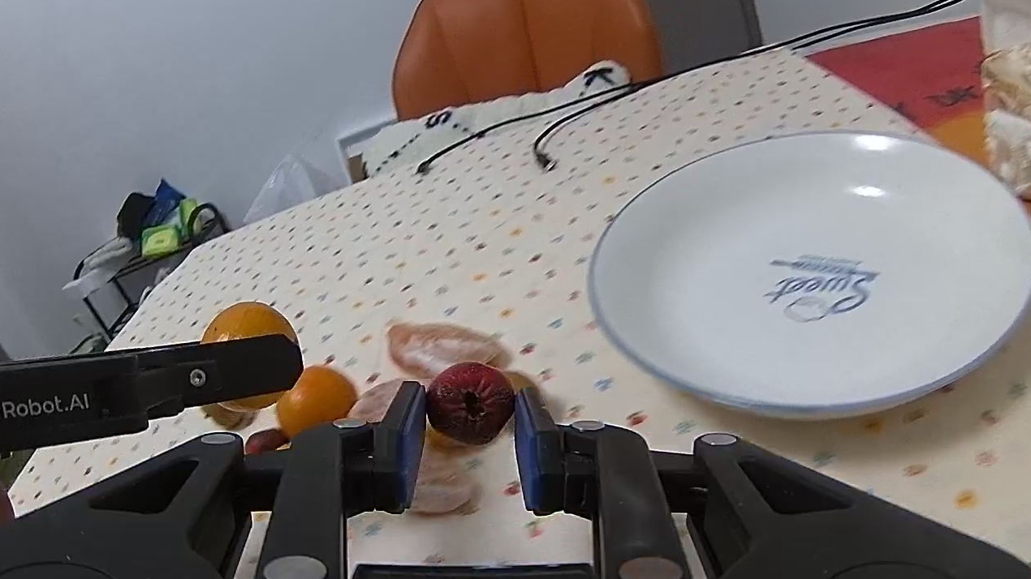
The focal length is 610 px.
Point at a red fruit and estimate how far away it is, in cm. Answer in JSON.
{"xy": [468, 399], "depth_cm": 13.5}
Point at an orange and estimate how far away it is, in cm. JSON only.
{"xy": [324, 396], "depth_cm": 27.6}
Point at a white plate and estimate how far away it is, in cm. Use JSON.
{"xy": [802, 275], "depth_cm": 26.1}
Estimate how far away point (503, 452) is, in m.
0.247
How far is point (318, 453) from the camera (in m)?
0.086
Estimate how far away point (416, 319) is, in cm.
36.3
